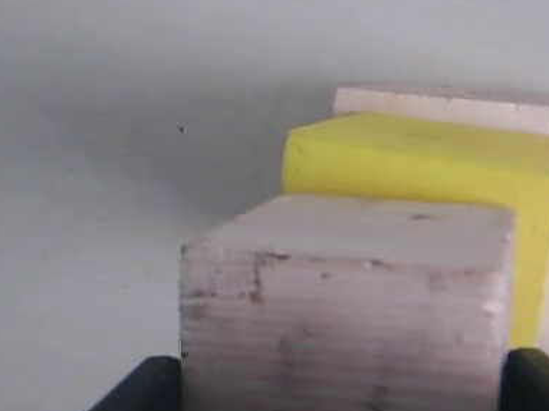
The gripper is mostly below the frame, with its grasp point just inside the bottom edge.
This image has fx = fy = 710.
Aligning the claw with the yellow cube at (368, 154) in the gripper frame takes 6 millimeters to the right and 32 millimeters up.
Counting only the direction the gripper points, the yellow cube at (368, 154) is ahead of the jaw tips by 44 millimeters.
